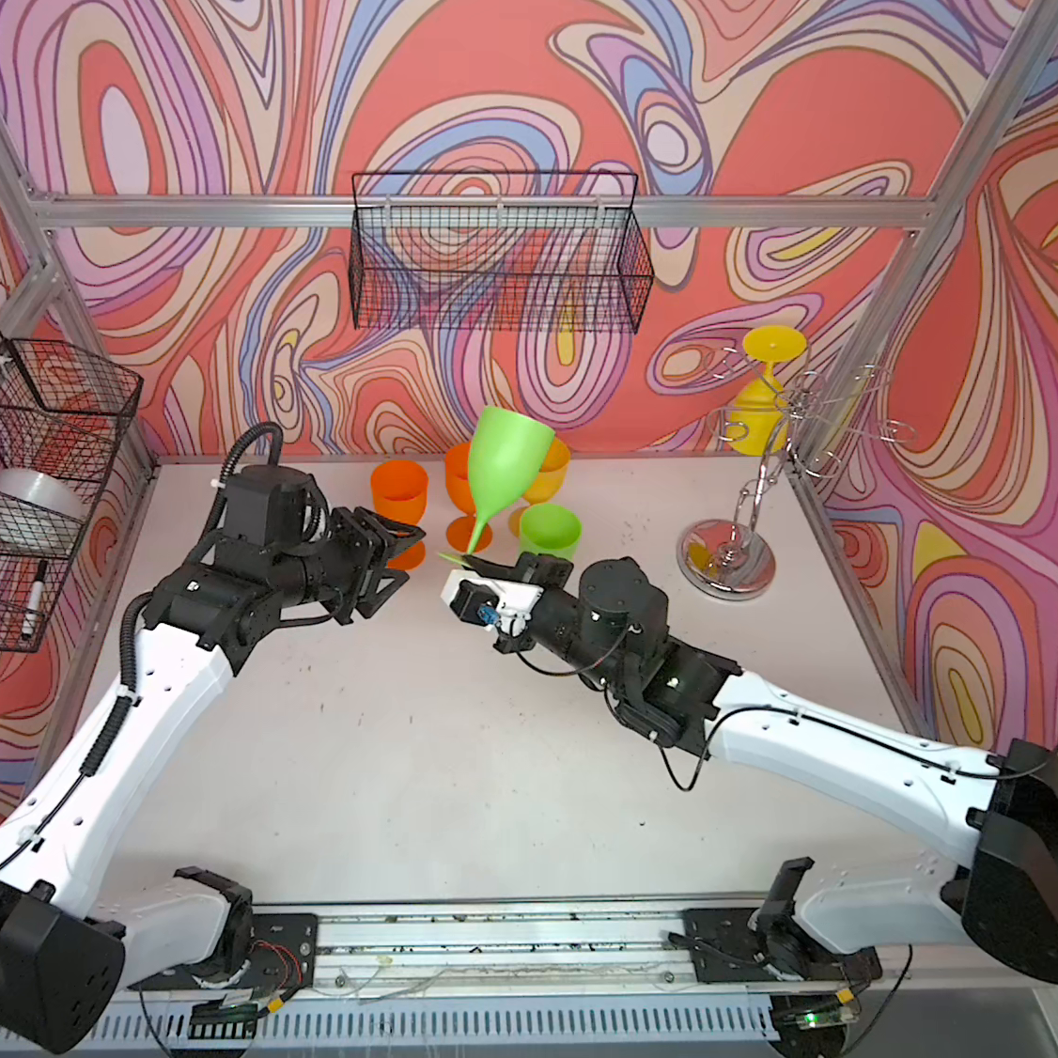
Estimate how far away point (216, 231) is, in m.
0.969
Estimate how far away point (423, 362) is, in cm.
113.7
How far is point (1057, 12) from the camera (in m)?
0.750
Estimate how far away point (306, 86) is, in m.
0.839
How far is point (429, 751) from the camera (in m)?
0.894
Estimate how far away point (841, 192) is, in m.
0.933
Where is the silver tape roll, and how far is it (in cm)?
(19, 509), 71.0 cm
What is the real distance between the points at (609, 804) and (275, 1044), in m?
0.446
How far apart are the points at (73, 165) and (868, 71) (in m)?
0.994
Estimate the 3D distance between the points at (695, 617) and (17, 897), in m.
0.908
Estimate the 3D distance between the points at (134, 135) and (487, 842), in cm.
97.4
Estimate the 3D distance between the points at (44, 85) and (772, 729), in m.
1.037
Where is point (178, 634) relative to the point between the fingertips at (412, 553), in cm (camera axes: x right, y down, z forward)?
-15.8, 4.8, -23.9
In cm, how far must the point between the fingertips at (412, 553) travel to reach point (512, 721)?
32.4
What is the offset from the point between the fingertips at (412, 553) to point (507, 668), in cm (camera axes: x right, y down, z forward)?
12.4, 17.6, 25.4
